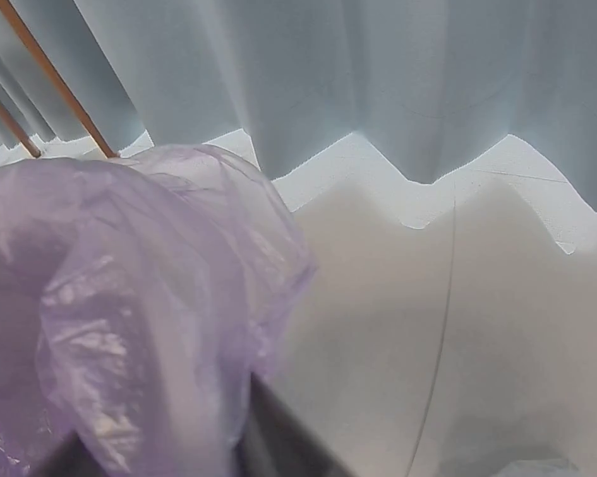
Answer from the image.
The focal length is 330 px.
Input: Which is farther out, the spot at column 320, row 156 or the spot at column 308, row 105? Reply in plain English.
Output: Farther: the spot at column 320, row 156
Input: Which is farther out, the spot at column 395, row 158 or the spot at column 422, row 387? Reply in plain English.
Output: Farther: the spot at column 395, row 158
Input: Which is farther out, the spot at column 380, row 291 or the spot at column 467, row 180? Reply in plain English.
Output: Farther: the spot at column 467, row 180
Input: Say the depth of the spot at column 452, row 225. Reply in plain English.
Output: It's about 375 mm away.
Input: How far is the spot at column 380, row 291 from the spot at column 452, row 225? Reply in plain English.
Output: That's roughly 115 mm.
